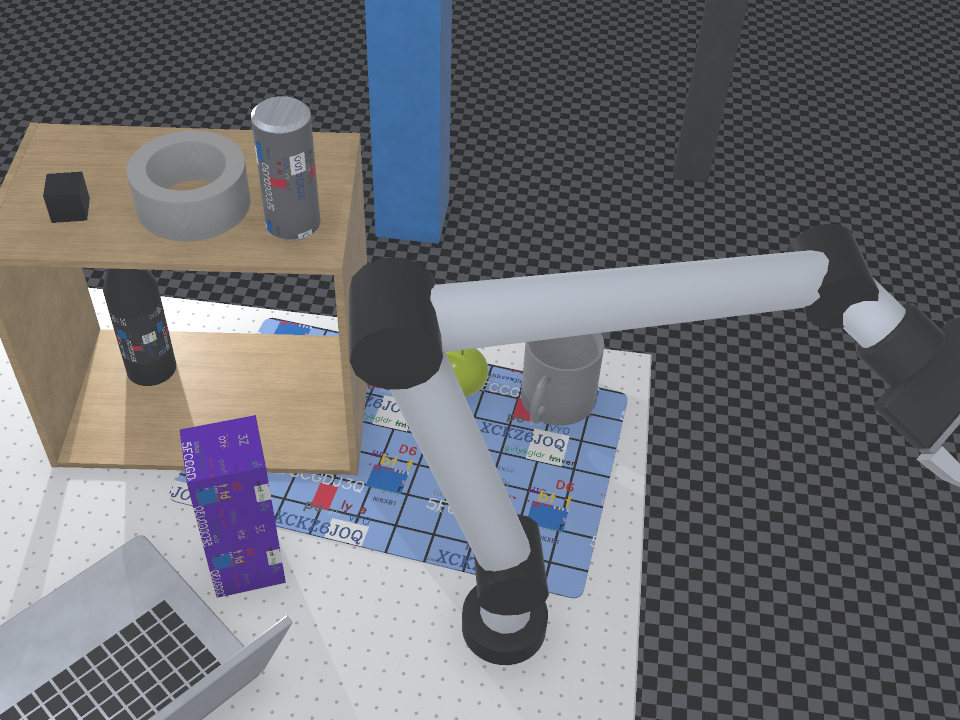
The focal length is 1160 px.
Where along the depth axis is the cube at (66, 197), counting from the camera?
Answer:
110.3 centimeters
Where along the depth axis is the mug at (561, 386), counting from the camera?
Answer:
133.7 centimeters
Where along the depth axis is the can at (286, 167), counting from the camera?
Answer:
104.7 centimeters
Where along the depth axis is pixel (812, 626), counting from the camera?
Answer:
209.8 centimeters
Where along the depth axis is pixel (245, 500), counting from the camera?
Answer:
111.1 centimeters
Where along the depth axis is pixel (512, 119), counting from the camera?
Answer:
311.6 centimeters
